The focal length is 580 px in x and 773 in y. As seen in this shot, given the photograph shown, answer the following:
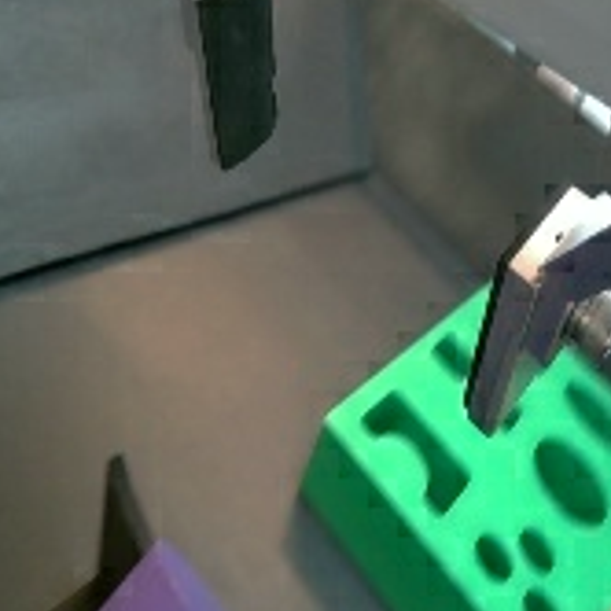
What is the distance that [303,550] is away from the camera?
0.32 m

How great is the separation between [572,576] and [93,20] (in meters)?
0.42

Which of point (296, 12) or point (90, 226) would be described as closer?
point (90, 226)

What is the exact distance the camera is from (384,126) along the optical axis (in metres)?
0.62

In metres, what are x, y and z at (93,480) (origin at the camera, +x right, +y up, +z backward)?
(-0.114, -0.071, -0.309)

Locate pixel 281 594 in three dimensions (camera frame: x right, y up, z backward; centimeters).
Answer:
(-1.3, -11.7, -30.3)

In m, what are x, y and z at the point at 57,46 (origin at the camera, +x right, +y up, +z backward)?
(-0.168, 0.131, -0.403)

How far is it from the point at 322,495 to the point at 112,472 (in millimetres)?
139

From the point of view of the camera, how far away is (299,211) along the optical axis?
1.755 ft

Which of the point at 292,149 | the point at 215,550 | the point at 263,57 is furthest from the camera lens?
the point at 292,149

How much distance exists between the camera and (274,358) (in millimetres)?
409

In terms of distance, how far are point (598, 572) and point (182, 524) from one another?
0.777 feet

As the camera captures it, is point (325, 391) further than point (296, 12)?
No

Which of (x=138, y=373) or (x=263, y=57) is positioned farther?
(x=138, y=373)

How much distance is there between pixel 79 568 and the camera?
0.28 metres

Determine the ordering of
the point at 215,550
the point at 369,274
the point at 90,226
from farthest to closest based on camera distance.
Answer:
1. the point at 369,274
2. the point at 90,226
3. the point at 215,550

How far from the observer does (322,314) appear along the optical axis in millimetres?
457

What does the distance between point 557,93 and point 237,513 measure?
0.40 m

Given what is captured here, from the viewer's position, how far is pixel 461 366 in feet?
1.33

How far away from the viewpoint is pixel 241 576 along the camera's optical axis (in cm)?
30.2

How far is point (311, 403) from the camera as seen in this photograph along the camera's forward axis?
1.298ft

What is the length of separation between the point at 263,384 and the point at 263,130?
0.24m

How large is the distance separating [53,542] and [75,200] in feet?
0.61
